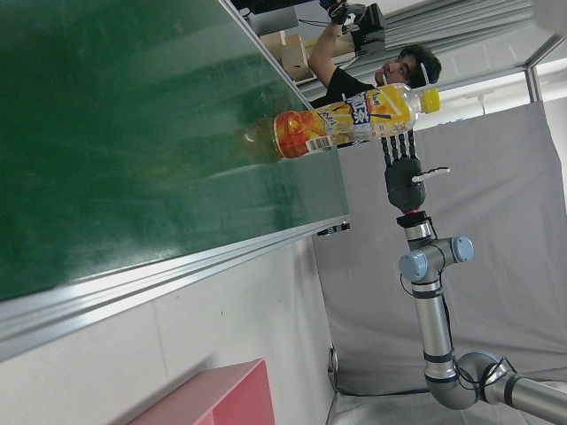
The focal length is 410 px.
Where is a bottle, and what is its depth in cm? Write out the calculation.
Pixel: (384, 111)
Edges: (350, 97), (361, 140)
Size in the image = sqrt((361 - 350)^2 + (140 - 97)^2) = 44 px
Physical size ≈ 6.2 cm
Distance from the camera = focal length * physical size / size in the image = 410 * 6.2 / 44 = 57.8 cm
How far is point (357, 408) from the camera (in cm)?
141.0
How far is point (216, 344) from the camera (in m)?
0.71
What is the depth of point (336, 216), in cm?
103.6
